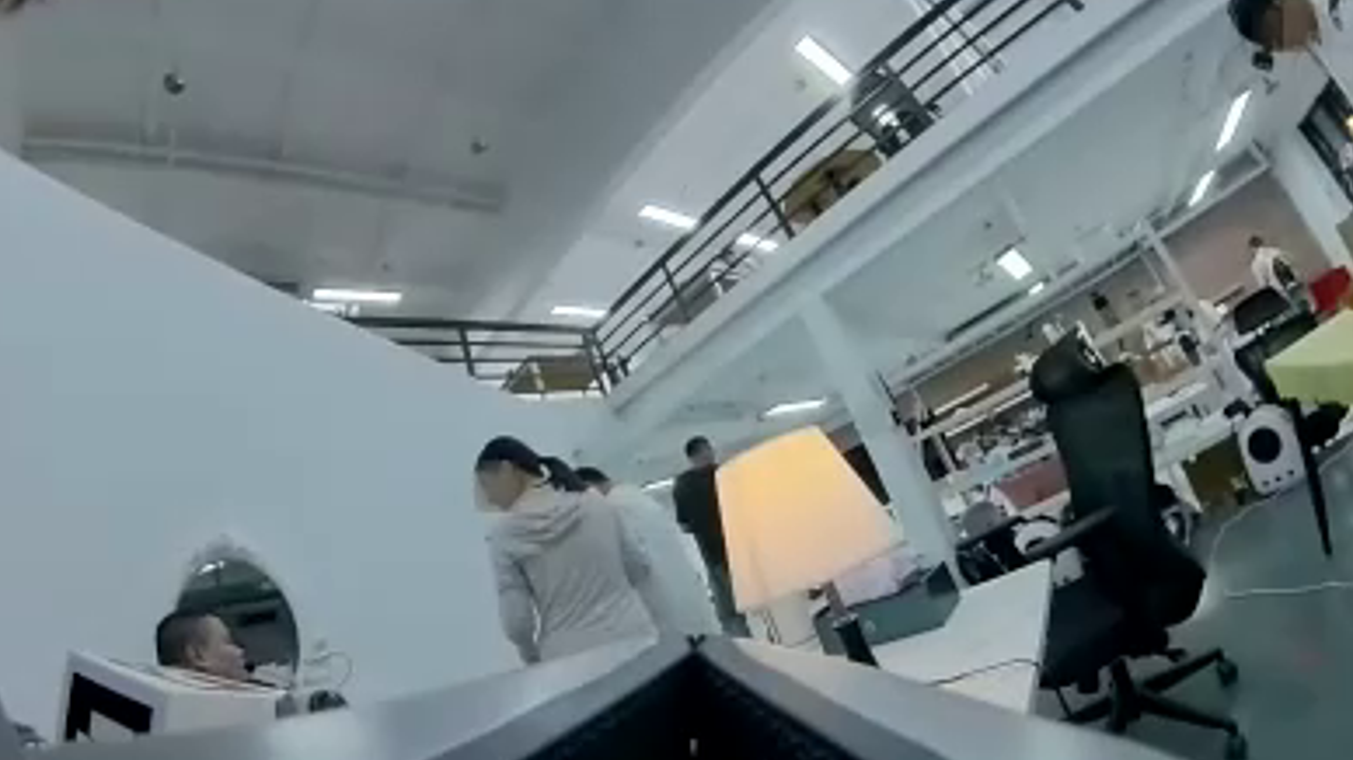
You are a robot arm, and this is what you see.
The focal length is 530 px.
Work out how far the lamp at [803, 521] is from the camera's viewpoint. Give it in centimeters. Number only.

53.4

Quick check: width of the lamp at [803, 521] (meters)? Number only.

0.163

